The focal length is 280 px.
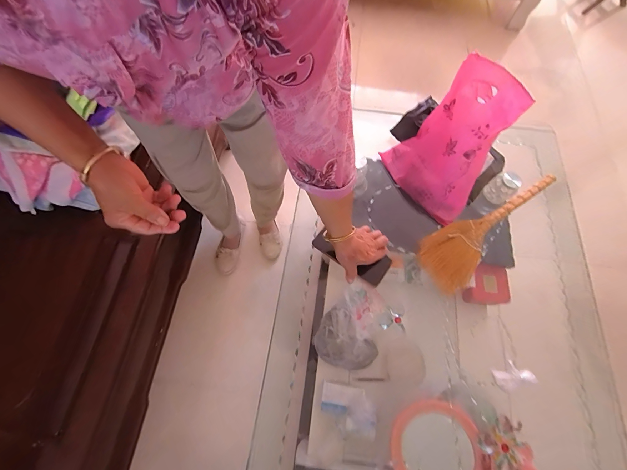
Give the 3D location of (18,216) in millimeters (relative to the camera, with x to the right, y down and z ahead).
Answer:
(-837, -52, 792)

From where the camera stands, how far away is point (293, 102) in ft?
0.820

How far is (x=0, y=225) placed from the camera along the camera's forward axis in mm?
767

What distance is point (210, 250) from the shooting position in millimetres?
1066

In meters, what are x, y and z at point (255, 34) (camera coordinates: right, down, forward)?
(-0.042, -0.145, 0.202)

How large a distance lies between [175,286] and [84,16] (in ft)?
2.498

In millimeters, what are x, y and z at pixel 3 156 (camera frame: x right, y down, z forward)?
(-743, -187, 668)

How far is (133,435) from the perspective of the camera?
708mm

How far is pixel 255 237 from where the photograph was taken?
1.070 metres

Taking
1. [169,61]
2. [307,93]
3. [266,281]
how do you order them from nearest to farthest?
[307,93] → [169,61] → [266,281]

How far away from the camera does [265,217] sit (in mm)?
985

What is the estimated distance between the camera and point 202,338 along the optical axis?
100.6cm

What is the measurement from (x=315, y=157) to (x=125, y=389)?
2.401 ft

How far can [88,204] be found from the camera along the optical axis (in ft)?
2.491

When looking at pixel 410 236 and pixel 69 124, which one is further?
pixel 410 236

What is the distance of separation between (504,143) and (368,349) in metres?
0.646

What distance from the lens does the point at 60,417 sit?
0.602 m

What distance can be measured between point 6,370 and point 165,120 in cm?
78.8

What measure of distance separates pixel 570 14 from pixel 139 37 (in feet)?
7.930

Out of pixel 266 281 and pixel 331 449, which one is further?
pixel 266 281

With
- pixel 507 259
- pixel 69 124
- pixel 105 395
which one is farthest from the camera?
pixel 507 259

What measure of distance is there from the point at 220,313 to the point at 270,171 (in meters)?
0.609

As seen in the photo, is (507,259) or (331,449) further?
(507,259)
